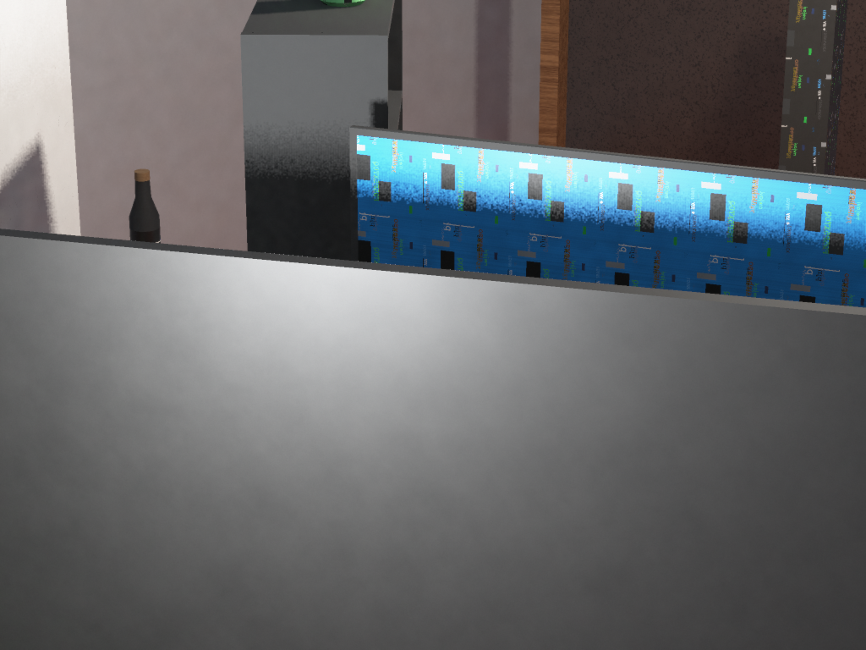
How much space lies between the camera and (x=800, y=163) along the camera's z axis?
3885 mm

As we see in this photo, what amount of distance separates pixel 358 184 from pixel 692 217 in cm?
38.4

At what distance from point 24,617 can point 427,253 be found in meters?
0.594

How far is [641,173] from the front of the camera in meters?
2.149

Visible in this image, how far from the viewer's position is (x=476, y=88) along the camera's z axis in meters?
6.557

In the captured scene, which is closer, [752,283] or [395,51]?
[752,283]

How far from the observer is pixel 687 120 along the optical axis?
6.561 meters

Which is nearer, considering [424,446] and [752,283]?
[424,446]

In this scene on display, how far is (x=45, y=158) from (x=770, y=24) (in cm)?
371.7

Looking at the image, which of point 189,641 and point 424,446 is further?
point 189,641

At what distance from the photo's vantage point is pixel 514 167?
7.216ft

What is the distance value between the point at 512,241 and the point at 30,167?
97.7 centimetres

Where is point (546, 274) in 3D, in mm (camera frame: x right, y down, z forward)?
(125, -55, 2229)

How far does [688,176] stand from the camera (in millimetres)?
2132

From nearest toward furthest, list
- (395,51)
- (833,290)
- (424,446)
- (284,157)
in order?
(424,446) < (833,290) < (284,157) < (395,51)

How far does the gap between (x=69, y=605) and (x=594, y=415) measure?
628 millimetres

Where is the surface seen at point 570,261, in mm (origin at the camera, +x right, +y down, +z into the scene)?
(150, -70, 2213)

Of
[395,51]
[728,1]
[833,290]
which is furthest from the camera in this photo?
[728,1]

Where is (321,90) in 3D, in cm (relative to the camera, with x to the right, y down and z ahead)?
(-12.8, -27.0, 234.0)

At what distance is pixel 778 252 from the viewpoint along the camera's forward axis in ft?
6.971

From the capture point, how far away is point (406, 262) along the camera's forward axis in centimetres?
228.6

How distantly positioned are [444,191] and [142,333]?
40.4 centimetres

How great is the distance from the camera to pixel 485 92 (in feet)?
21.638
